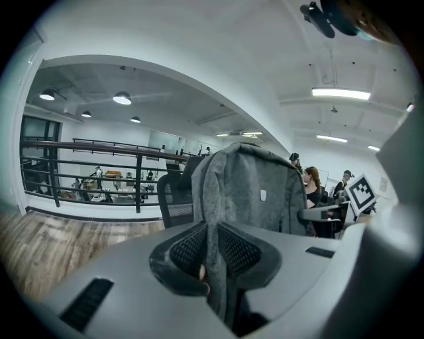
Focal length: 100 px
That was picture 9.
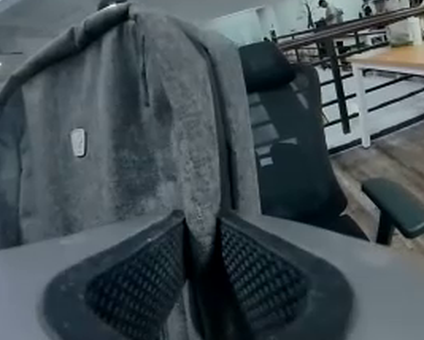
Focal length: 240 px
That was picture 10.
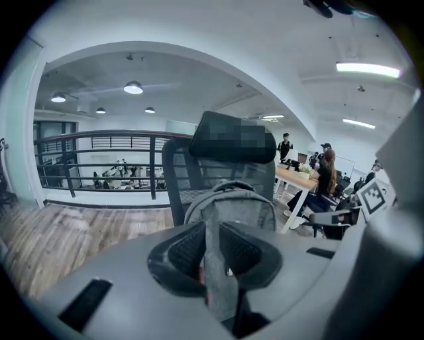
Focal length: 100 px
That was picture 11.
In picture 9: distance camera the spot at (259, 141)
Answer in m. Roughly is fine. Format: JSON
{"answer_m": 5.9}
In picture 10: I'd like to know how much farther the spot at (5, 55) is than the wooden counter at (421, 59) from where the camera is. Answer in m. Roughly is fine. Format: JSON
{"answer_m": 2.9}
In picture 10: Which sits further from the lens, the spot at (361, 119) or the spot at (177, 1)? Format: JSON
{"answer": "spot at (177, 1)"}
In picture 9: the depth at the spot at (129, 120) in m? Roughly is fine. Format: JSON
{"answer_m": 4.5}
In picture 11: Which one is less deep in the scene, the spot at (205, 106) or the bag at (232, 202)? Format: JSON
{"answer": "bag at (232, 202)"}
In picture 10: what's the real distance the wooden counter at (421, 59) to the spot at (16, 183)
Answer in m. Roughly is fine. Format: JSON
{"answer_m": 1.7}
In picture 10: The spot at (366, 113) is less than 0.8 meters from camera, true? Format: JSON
{"answer": false}
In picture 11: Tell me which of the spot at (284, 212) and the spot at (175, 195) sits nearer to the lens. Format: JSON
{"answer": "spot at (175, 195)"}
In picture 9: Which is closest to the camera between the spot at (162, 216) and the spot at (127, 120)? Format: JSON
{"answer": "spot at (162, 216)"}
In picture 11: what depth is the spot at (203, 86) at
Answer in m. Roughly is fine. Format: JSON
{"answer_m": 3.6}
